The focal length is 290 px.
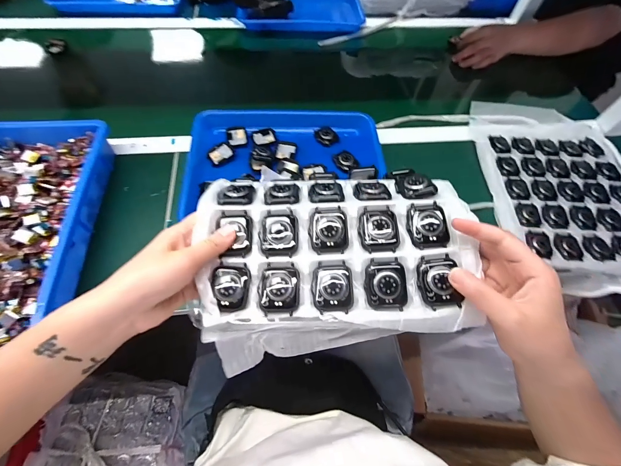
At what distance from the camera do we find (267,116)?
21.14 inches

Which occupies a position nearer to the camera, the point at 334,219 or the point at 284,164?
the point at 334,219

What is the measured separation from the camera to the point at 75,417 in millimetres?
754

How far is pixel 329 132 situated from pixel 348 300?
0.363 m

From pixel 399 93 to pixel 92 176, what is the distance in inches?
67.41

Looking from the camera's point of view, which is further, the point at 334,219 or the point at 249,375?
the point at 249,375

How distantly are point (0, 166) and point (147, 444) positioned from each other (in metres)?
0.697

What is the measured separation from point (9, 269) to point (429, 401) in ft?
2.926

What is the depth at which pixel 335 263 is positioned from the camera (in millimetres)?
275

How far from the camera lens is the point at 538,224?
457 mm

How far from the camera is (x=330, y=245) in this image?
10.87 inches

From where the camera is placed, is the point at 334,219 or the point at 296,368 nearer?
the point at 334,219

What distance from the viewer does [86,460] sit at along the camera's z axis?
0.699m

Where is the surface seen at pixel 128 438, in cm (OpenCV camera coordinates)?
(-46.1, 52.0, 73.3)

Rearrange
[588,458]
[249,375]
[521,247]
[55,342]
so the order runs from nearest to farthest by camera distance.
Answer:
[55,342], [521,247], [588,458], [249,375]

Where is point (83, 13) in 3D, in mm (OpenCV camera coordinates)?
(-619, -598, 789)

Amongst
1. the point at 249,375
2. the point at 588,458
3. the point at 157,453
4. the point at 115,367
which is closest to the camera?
the point at 588,458

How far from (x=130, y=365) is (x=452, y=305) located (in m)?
1.191

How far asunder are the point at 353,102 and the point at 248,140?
1.433m

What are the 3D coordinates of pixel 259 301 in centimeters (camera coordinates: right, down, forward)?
(-4.6, 6.2, 26.2)

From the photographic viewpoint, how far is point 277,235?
276 millimetres

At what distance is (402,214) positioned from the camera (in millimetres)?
287

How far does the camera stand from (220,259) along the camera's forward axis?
273mm
